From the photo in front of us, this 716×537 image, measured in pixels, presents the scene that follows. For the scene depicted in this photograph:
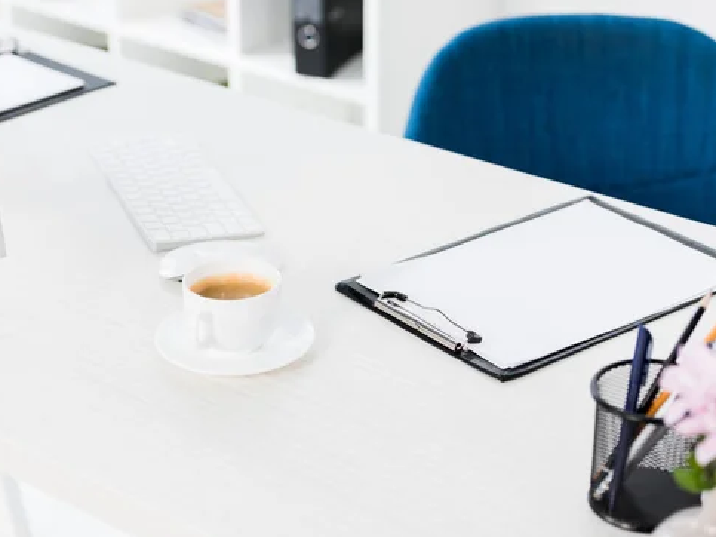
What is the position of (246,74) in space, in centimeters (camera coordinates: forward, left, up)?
(267, 25, 44)

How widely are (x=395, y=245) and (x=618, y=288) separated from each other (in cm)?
23

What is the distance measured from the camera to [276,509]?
818 mm

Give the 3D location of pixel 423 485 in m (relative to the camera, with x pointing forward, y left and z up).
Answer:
(0.84, -0.05, -0.15)

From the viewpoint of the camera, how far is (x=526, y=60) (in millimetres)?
1605

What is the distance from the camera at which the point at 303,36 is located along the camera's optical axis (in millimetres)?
2424

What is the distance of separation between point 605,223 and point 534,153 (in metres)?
0.41

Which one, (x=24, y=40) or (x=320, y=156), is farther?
(x=24, y=40)

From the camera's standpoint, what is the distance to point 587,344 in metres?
1.01

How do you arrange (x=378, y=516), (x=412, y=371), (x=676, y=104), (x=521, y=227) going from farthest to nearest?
(x=676, y=104) → (x=521, y=227) → (x=412, y=371) → (x=378, y=516)

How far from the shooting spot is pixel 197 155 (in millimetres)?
1403

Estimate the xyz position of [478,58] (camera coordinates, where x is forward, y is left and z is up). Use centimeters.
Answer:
(159, -16, 28)

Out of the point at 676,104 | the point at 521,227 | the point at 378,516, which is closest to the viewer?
the point at 378,516

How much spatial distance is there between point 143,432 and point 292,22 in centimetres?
165

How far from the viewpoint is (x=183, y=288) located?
3.41 ft

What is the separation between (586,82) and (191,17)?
1418 mm

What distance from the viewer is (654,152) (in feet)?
5.31

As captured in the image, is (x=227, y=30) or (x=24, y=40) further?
(x=227, y=30)

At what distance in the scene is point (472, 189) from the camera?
4.36 feet

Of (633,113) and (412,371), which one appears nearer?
(412,371)

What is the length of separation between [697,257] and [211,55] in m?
1.68

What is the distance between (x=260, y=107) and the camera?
1.57 metres

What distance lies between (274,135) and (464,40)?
30cm
